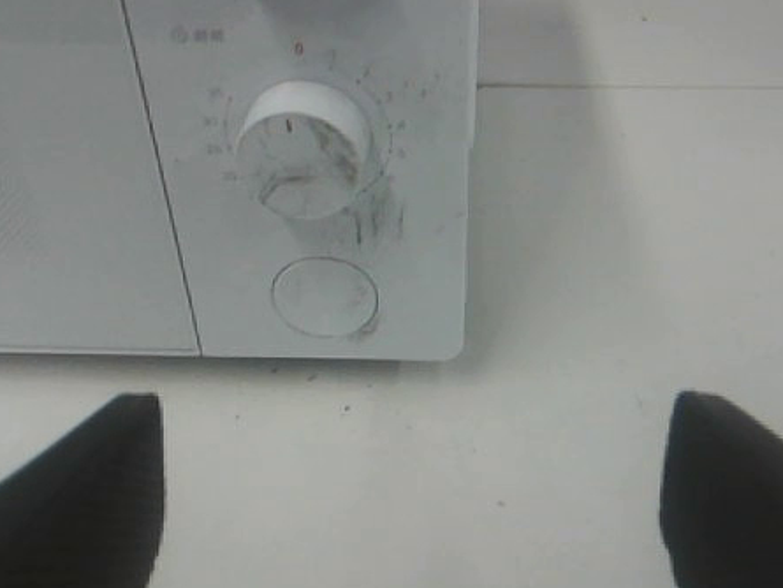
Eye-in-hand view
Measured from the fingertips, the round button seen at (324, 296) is 18 cm away.
